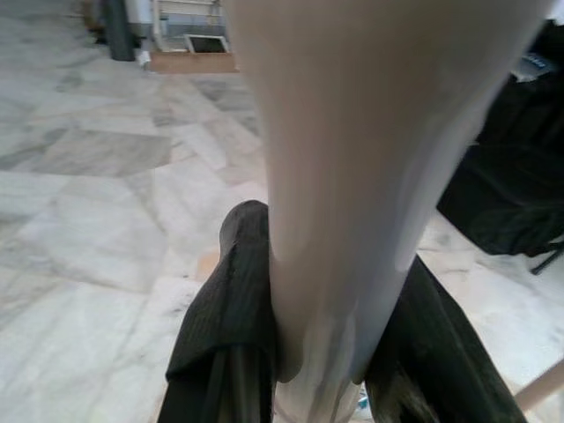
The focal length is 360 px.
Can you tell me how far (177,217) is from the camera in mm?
1121

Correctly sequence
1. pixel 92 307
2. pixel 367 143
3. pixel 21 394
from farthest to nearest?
pixel 92 307, pixel 21 394, pixel 367 143

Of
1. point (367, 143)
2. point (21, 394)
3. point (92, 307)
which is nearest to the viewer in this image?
point (367, 143)

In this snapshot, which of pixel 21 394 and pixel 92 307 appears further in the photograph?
pixel 92 307

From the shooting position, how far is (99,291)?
886mm

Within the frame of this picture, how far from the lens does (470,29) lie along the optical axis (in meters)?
0.041

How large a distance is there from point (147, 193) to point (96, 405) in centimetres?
64.9

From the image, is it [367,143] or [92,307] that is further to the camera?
[92,307]

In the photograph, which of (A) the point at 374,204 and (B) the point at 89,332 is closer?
(A) the point at 374,204

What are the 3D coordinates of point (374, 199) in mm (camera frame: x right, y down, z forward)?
(14, -2, 57)

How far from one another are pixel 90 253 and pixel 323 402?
1.039 metres

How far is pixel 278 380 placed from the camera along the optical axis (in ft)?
0.232

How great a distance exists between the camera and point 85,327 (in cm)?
81.8

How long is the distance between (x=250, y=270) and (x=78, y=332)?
917 mm

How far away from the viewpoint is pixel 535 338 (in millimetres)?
1011

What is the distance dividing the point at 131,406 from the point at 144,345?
126 millimetres

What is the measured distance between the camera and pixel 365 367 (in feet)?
0.224

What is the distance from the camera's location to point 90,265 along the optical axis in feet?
3.063

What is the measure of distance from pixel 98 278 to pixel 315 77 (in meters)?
1.005

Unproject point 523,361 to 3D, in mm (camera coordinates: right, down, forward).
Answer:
(616, 396, 941)

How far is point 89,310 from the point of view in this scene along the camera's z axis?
84.8cm

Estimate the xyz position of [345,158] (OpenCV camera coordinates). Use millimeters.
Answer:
(9, -8, 56)
